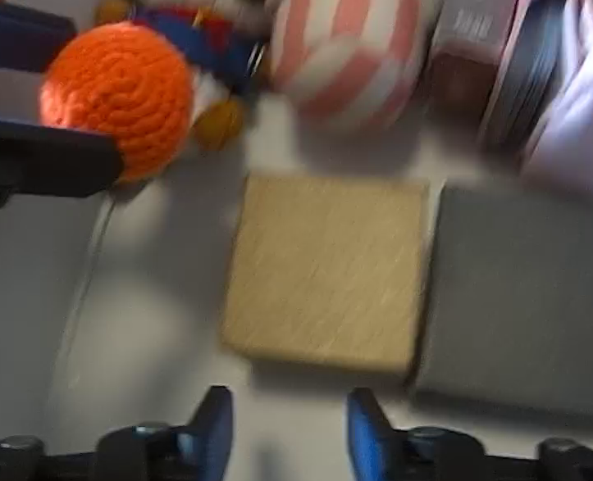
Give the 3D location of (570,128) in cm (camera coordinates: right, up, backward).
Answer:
(8.0, 3.3, -16.6)

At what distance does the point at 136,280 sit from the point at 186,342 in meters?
0.033

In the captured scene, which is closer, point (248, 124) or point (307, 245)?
point (307, 245)

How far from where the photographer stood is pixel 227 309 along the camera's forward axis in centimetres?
18.0

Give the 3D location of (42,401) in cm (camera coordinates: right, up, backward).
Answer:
(-9.8, -6.2, -21.8)

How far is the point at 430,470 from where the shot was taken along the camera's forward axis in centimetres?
9.3

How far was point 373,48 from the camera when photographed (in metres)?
0.185

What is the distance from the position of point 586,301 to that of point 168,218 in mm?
159

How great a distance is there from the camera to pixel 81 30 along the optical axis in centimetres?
21.2

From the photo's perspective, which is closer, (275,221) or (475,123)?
(275,221)

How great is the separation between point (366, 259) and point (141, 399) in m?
0.103

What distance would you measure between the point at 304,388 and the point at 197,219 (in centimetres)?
7.9

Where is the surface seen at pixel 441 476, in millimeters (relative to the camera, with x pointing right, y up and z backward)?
(21, -34, -84)

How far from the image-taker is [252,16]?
8.97 inches

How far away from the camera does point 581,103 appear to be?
0.513 ft

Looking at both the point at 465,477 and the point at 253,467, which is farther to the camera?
the point at 253,467

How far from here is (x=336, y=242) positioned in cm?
18.3

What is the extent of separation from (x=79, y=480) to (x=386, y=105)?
15.2cm

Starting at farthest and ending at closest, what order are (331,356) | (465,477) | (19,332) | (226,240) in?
(226,240) > (19,332) > (331,356) > (465,477)

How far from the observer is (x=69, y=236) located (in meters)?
0.226

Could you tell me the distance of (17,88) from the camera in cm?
18.2

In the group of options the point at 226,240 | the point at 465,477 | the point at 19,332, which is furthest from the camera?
the point at 226,240

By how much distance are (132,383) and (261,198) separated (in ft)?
0.298
